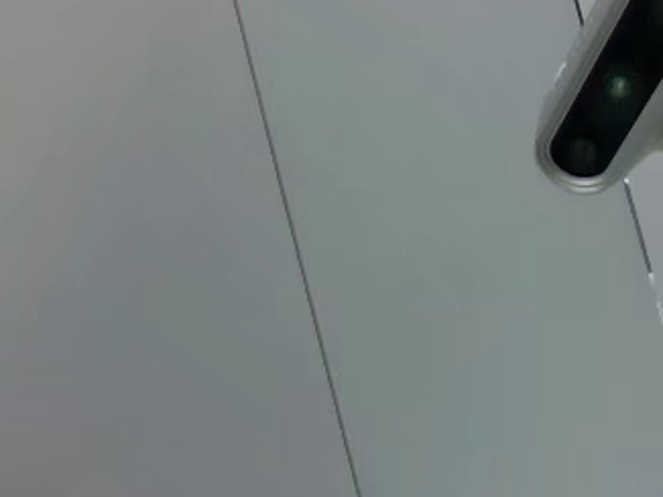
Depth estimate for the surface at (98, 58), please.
57.6 centimeters.
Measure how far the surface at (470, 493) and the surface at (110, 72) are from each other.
32.6 centimeters.
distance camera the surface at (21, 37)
54.5 centimeters.
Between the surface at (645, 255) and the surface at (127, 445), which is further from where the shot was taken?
The surface at (645, 255).
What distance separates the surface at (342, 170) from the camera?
69.4 centimeters.
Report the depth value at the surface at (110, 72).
57.9 centimeters.
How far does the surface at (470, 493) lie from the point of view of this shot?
72.5 centimeters.
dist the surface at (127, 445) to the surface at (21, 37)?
18.6 centimeters.
